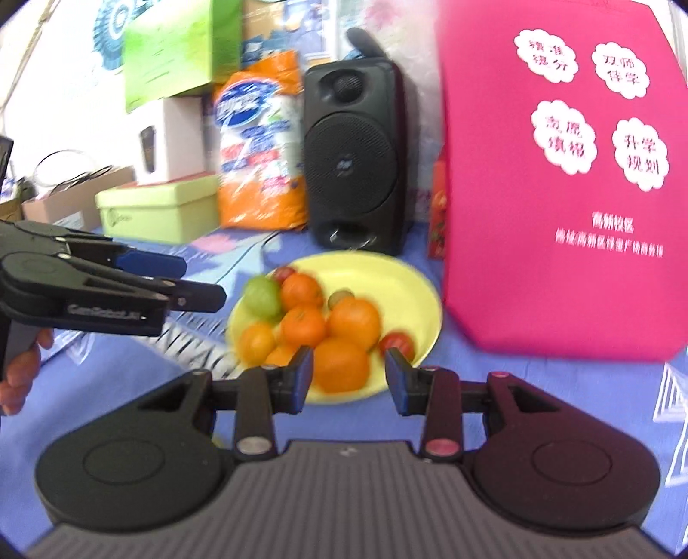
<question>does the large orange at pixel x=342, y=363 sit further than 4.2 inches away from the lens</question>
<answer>yes</answer>
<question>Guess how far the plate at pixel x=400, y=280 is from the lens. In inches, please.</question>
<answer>12</answer>
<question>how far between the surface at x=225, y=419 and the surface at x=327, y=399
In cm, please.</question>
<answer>7</answer>
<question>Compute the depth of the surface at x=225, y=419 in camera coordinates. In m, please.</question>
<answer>0.19</answer>
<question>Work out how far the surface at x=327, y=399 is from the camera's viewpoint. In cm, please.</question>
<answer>20</answer>
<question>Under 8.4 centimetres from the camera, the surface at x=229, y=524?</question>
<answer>yes</answer>
